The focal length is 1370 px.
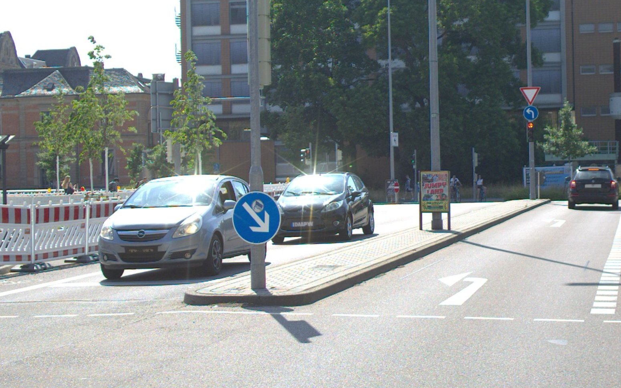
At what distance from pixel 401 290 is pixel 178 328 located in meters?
4.51

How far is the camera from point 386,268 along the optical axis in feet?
62.1

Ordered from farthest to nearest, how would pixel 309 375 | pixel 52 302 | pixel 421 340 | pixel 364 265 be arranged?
pixel 364 265 → pixel 52 302 → pixel 421 340 → pixel 309 375

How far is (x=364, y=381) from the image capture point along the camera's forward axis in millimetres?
9890

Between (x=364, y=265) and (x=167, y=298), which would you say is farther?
(x=364, y=265)

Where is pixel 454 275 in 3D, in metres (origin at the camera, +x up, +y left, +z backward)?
(-1.13, -2.01, -19.19)

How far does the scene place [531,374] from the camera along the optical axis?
403 inches

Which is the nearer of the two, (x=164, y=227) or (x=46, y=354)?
(x=46, y=354)

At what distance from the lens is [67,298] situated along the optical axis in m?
17.1

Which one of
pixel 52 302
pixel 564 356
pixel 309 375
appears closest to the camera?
pixel 309 375

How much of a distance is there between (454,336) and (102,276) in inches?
354

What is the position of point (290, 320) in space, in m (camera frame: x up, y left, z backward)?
(-1.25, 0.20, -13.65)

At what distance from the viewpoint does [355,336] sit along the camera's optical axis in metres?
12.5

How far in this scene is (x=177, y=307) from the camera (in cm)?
1509

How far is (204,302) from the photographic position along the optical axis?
15.2 metres

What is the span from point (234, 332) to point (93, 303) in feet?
12.6

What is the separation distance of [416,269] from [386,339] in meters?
8.16

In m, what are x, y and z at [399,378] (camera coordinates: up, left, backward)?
(-1.35, -0.66, -10.09)

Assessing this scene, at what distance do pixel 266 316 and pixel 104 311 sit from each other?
6.60 feet

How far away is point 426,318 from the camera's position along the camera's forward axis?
13.8 meters

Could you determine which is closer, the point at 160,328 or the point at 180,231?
the point at 160,328

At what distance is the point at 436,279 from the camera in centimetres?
1845

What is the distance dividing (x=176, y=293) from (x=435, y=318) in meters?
4.42
